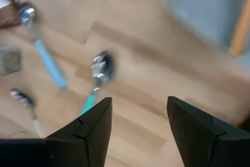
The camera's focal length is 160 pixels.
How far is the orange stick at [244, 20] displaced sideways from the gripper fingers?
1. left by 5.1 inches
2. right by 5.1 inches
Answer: 2.
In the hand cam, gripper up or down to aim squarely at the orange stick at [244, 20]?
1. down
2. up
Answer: 2.
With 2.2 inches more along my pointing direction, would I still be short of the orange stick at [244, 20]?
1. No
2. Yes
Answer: 2.
